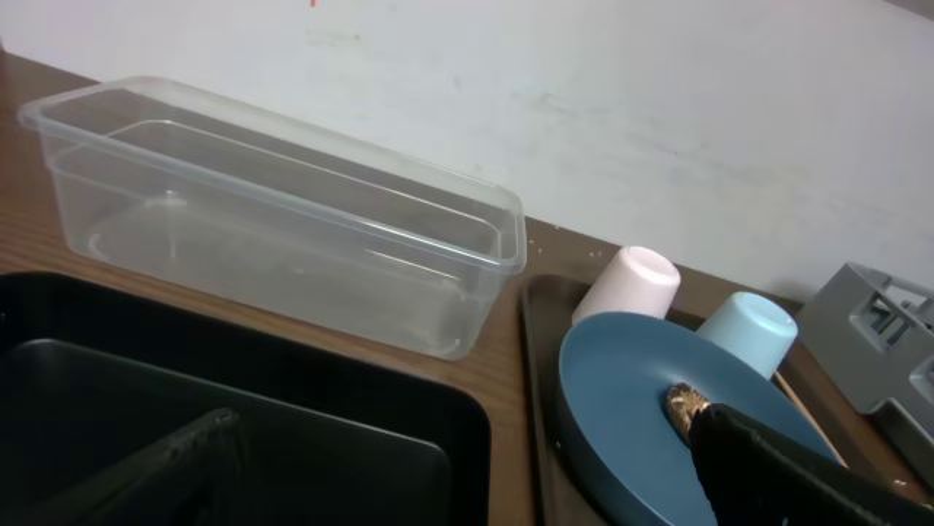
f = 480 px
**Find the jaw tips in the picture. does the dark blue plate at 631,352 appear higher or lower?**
Higher

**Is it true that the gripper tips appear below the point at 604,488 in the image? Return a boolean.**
False

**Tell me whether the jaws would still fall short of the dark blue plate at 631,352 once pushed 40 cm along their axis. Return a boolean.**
False

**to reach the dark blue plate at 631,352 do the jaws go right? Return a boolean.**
True

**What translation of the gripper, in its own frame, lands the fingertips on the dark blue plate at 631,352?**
Right by 13.2 cm / down by 16.3 cm / forward by 24.5 cm

